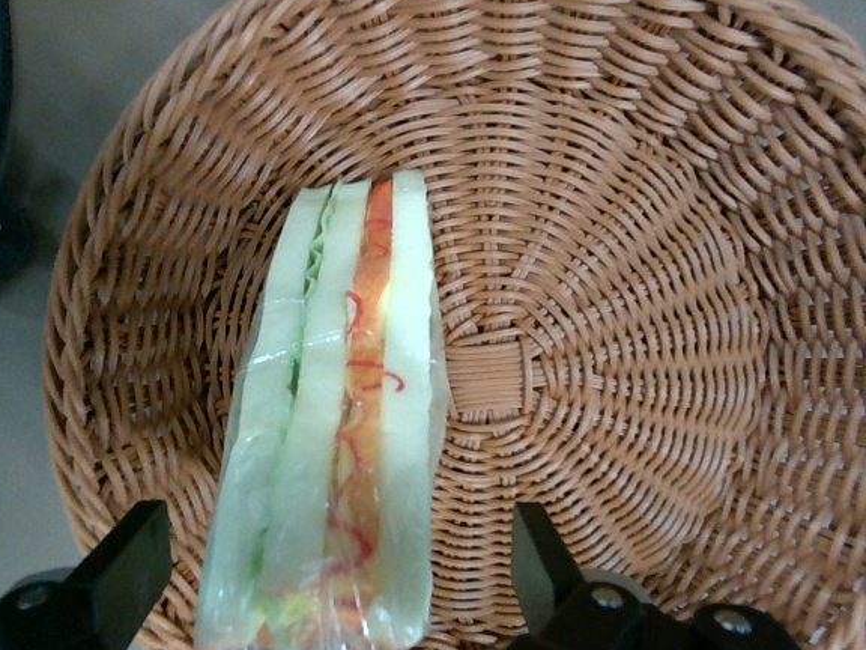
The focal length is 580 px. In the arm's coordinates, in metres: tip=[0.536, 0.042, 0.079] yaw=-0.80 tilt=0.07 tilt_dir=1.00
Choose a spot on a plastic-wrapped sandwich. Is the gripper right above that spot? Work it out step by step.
Plastic-wrapped sandwich: at (316, 586)
Where the gripper would land: (345, 510)
Offset right in the image: about -0.003 m
Offset up in the image: about 0.003 m
Image right, in the arm's axes = (cos(yaw), sin(yaw)) = (cos(-0.80), sin(-0.80)) = (0.697, -0.717)
Image up, in the arm's axes = (-sin(yaw), cos(yaw)) = (0.717, 0.697)
Move = offset right * image right + offset up * image up = -0.003 * (0.697, -0.717) + 0.003 * (0.717, 0.697) = (0.000, 0.004) m
Goal = tip + move = (0.536, 0.042) + (0.000, 0.004) = (0.536, 0.046) m
Distance to move = sqrt(0.000^2 + 0.004^2) = 0.004 m
Lined up (within 0.02 m)? 0.004 < 0.02, so yes
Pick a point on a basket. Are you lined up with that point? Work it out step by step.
Basket: at (633, 128)
Where the gripper would land: (345, 510)
Offset right in the image: about 0.102 m
Offset up in the image: about 0.118 m
Image right, in the arm's axes = (cos(yaw), sin(yaw)) = (cos(-0.80), sin(-0.80)) = (0.697, -0.717)
Image up, in the arm's axes = (-sin(yaw), cos(yaw)) = (0.717, 0.697)
Move = offset right * image right + offset up * image up = 0.102 * (0.697, -0.717) + 0.118 * (0.717, 0.697) = (0.156, 0.009) m
Goal = tip + move = (0.536, 0.042) + (0.156, 0.009) = (0.692, 0.051) m
Distance to move = sqrt(0.156^2 + 0.009^2) = 0.156 m
Lined up (within 0.02 m)? 0.156 >= 0.02, so no
